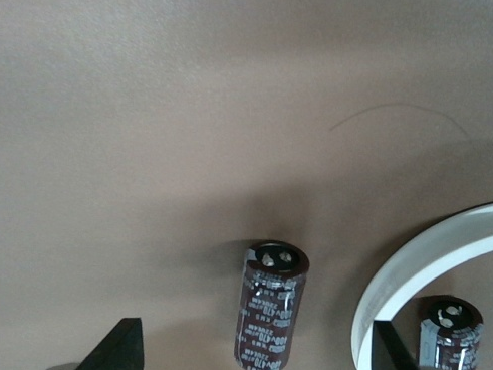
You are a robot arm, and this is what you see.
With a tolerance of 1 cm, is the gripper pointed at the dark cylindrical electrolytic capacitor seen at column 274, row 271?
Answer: no
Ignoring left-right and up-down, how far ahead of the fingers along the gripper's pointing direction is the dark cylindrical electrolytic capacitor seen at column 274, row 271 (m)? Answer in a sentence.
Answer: Looking down the gripper's axis, the fingertips are behind the dark cylindrical electrolytic capacitor seen at column 274, row 271 by 0.009 m.
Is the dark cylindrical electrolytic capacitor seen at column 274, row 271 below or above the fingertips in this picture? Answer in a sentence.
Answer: The dark cylindrical electrolytic capacitor seen at column 274, row 271 appears above the fingertips in the picture.
